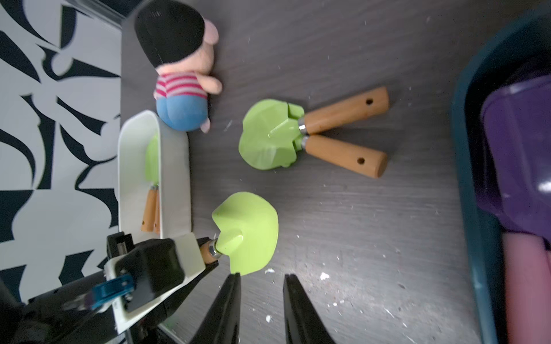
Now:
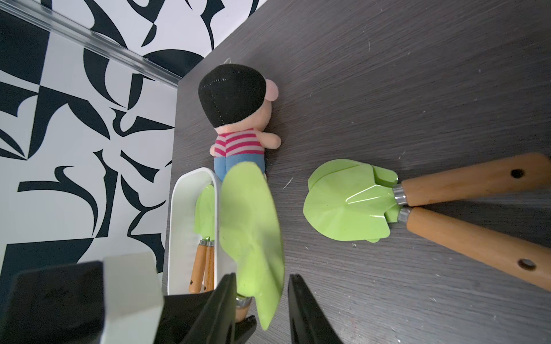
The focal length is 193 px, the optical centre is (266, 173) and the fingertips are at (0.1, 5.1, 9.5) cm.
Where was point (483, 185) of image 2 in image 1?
[350, 111]
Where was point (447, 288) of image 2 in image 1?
[329, 193]
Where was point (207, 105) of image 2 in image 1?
[144, 41]
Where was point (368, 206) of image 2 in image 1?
[283, 137]
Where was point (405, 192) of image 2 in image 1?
[305, 122]
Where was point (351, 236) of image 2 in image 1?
[271, 164]
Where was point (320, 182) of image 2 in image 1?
[251, 121]
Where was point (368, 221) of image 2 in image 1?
[282, 150]
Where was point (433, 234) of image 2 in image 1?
[319, 152]
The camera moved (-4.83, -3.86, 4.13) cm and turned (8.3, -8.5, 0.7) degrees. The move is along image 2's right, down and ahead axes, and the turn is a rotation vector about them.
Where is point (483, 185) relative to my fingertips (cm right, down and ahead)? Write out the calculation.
Match in image 1: (350, 111)
Lens distortion: small
With the camera's turn undone = (350, 111) rotated by (-8.3, 8.5, -0.7) degrees = (382, 136)
Disparity in x = 382 - 483 = -101 px
Pixels from centre = 382 - 266 = 116 px
Depth = (focal length × move right - pixels from centre × move ahead) / disparity = (193 × (-4.83) - 116 × 4.13) / (-101) = (-932.19 - 479.08) / (-101) = -1411.27 / (-101) = 14.0 cm
Right of the camera = (x - centre x) × depth / focal length = (483 - 266) × 14.0 / 193 = 15.7 cm
Down from the camera = (y - centre y) × depth / focal length = (185 - 173) × 14.0 / 193 = 0.9 cm
Offset = (right, down, depth) - fingertips = (15.7, 0.9, 14.0) - (0.1, 5.1, 9.5) = (15.6, -4.2, 4.5) cm
Between the fingers? no
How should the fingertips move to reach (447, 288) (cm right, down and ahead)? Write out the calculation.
Match in image 1: (329, 193)
Lens distortion: small
With the camera's turn undone = (329, 193) rotated by (-8.3, 8.5, -0.7) degrees = (365, 223)
Disparity in x = 365 - 447 = -82 px
Pixels from centre = 365 - 266 = 99 px
Depth = (focal length × move right - pixels from centre × move ahead) / disparity = (193 × (-4.83) - 99 × 4.13) / (-82) = (-932.19 - 408.87) / (-82) = -1341.06 / (-82) = 16.4 cm
Right of the camera ≈ 15.5 cm
Down from the camera ≈ 9.2 cm
Offset = (right, down, depth) - fingertips = (15.5, 9.2, 16.4) - (0.1, 5.1, 9.5) = (15.4, 4.1, 6.9) cm
Between the fingers? no
